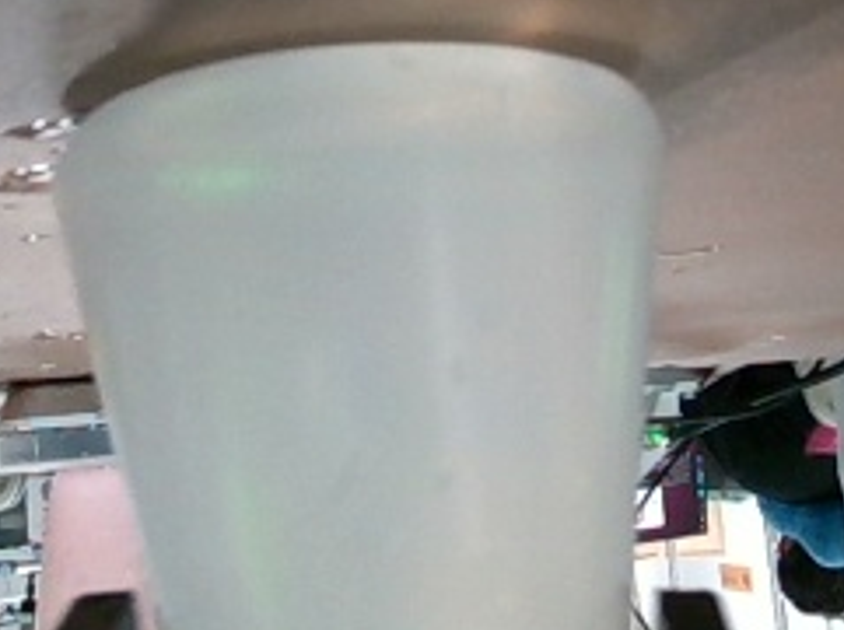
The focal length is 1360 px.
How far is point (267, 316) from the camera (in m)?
0.129
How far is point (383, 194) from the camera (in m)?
0.128
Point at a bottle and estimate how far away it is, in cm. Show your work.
Position in the image: (376, 425)
Endpoints: (138, 512), (625, 512)
Apparent size = 625 − 138 = 487 px
True size ≈ 5.0 cm
Depth = focal length × true size ÷ apparent size = 1360 × 5.0 ÷ 487 = 14.0 cm
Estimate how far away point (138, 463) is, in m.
0.140
